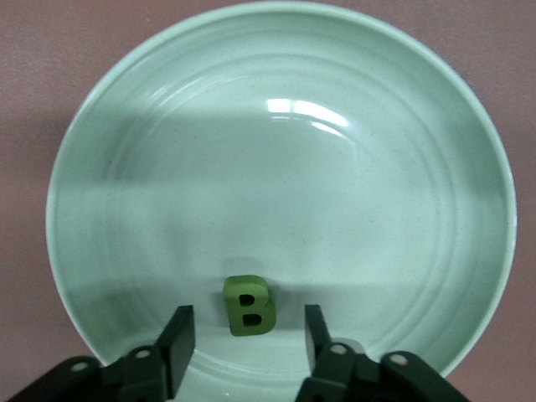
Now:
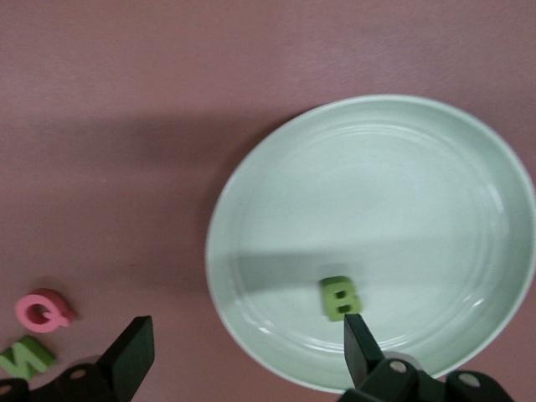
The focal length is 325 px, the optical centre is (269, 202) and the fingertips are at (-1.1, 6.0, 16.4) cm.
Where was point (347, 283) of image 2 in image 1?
[257, 285]
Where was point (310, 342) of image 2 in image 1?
[207, 362]
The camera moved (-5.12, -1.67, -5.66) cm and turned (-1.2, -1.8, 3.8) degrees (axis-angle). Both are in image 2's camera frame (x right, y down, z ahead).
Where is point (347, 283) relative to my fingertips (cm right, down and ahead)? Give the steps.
In image 1: (257, 285)
Lens distortion: small
Without the rotation = (257, 285) rotated by (1.2, 1.8, -3.8) degrees = (273, 278)
Shift in x = 273 - 347 = -74 px
Pixels from centre = 273 - 269 = 4 px
Depth = (focal length * move right - pixels from centre * move ahead) / shift = (325 * (-5.12) - 4 * (-5.66)) / (-74) = (-1664 - (-22.64)) / (-74) = -1641.36 / (-74) = 22.2 cm
Right of the camera = (x - centre x) * depth / focal length = (347 - 269) * 22.2 / 325 = 5.3 cm
Down from the camera = (y - centre y) * depth / focal length = (283 - 202) * 22.2 / 325 = 5.5 cm
Offset = (right, down, depth) - fingertips = (5.3, 5.5, 22.2) - (-1.1, 6.0, 16.4) = (6.4, -0.5, 5.8) cm
Would closing now pinch that exact spot? no
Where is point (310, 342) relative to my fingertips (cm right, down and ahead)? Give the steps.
In image 1: (207, 362)
Lens distortion: small
Without the rotation = (207, 362) rotated by (1.2, 1.8, -3.8) degrees = (228, 356)
Shift in x = 228 - 310 = -82 px
Pixels from centre = 228 - 269 = -41 px
Depth = (focal length * move right - pixels from centre * move ahead) / shift = (325 * (-5.12) - (-41) * (-5.66)) / (-82) = (-1664 - 232.06) / (-82) = -1896.06 / (-82) = 23.1 cm
Right of the camera = (x - centre x) * depth / focal length = (310 - 269) * 23.1 / 325 = 2.9 cm
Down from the camera = (y - centre y) * depth / focal length = (342 - 202) * 23.1 / 325 = 10.0 cm
Offset = (right, down, depth) - fingertips = (2.9, 10.0, 23.1) - (-1.1, 6.0, 16.4) = (4.0, 4.0, 6.7) cm
Would closing now pinch that exact spot? no
